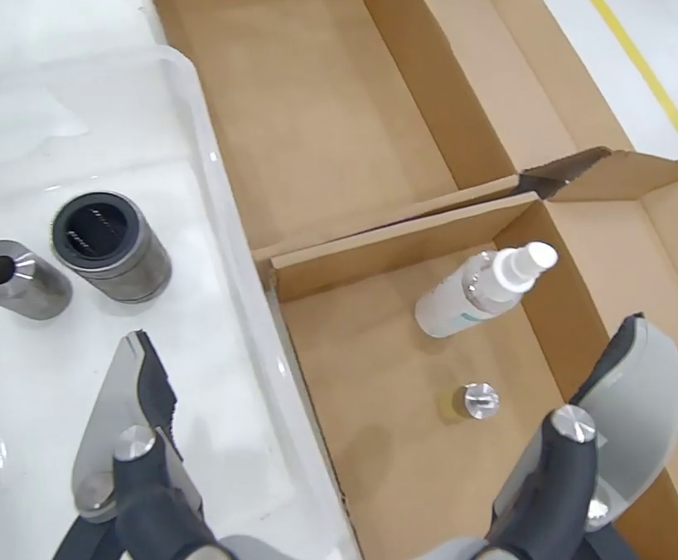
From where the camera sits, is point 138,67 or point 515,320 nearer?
point 138,67

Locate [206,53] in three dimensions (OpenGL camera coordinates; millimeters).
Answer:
(-119, 202, -368)

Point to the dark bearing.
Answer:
(111,250)

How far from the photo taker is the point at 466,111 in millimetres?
329

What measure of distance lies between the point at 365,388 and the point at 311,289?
0.085 meters

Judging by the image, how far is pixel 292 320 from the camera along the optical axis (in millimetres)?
303

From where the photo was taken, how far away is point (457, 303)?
24.8 centimetres

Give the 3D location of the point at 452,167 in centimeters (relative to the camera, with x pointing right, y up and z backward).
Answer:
(10.1, 10.4, -36.2)

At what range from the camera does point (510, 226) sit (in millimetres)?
327

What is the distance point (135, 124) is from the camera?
0.949 ft

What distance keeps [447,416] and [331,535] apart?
0.485 ft

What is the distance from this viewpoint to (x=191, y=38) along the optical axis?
370 millimetres

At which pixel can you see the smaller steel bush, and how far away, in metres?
(16, 280), 0.239 metres

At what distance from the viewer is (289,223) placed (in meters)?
0.327

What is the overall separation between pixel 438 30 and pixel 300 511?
0.391 metres

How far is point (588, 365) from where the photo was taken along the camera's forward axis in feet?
0.934

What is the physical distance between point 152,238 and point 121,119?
0.090 metres

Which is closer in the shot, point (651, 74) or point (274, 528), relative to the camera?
point (274, 528)

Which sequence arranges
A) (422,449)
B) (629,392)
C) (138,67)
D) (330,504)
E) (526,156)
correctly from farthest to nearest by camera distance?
(526,156) → (422,449) → (138,67) → (330,504) → (629,392)
